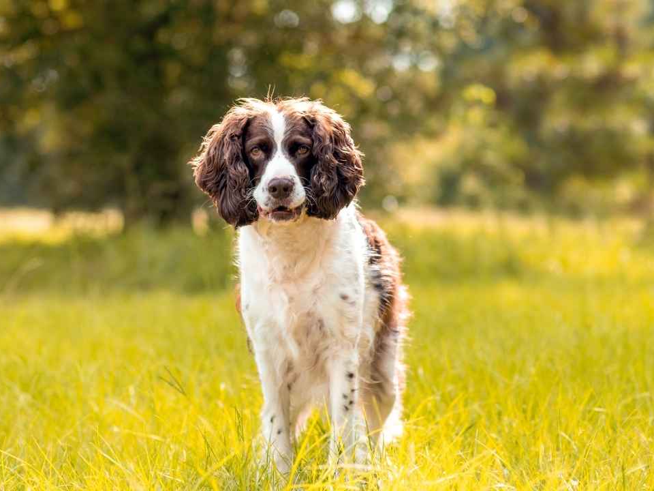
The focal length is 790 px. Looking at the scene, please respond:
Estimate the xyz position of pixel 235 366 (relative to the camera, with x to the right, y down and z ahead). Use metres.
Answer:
(-0.52, 0.69, 4.48)

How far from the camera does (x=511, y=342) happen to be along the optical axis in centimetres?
500

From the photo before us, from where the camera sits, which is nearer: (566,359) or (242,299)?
(242,299)

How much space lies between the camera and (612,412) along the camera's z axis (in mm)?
3549

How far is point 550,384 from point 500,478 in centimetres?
131

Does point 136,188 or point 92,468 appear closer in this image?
point 92,468

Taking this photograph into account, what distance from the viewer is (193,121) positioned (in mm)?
10965

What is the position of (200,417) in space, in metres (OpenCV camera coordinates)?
(-0.49, 0.67, 3.07)

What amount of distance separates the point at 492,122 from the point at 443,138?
422 cm

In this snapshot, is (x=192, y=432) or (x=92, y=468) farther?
(x=192, y=432)

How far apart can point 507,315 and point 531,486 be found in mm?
3836

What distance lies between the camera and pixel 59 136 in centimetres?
1247

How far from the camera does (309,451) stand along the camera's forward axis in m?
3.06

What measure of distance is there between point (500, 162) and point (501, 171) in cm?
352

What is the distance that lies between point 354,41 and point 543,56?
26.0 feet

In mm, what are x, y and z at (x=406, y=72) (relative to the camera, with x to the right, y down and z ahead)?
(1175, -2559, 11737)

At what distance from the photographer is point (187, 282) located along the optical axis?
9142mm

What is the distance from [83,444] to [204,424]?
592 millimetres

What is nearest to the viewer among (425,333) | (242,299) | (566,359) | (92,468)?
(92,468)

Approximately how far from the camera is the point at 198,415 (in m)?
3.32

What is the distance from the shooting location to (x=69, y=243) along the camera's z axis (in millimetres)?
11117

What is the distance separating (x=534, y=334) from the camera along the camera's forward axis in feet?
17.6

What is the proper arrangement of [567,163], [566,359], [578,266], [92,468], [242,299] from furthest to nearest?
[567,163], [578,266], [566,359], [242,299], [92,468]
